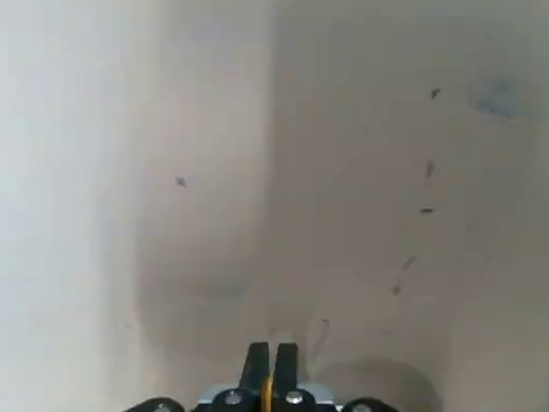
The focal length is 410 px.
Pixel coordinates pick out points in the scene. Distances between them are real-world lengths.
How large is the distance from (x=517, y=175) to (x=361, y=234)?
10.6 centimetres

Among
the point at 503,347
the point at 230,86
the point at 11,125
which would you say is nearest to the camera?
the point at 11,125

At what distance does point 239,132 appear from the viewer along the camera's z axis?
0.511ft

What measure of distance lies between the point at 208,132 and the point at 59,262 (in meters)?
0.068

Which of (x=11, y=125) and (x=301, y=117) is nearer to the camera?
(x=11, y=125)

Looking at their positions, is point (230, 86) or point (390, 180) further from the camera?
point (390, 180)

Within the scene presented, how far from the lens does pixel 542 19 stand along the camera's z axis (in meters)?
0.205

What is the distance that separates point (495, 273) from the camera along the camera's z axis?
0.751ft

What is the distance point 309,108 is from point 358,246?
67 millimetres

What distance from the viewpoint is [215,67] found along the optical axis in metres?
0.148

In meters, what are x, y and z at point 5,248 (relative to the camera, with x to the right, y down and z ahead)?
(-0.086, 0.014, 0.134)

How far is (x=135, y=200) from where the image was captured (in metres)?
0.146

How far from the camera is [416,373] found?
21.9 centimetres

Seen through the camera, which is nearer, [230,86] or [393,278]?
[230,86]

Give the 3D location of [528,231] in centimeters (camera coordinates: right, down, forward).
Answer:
(15.1, 1.5, 23.3)

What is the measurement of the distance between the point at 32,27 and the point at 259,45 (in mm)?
72

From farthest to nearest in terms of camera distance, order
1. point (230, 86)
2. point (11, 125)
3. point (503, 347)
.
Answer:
point (503, 347), point (230, 86), point (11, 125)

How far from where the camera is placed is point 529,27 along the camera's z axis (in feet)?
0.665

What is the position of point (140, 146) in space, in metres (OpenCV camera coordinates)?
(-0.046, -0.020, 0.144)

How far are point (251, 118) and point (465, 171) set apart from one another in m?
0.118

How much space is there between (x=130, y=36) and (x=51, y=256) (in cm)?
7.7

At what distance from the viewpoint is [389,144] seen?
0.183 m

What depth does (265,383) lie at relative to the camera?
120 millimetres
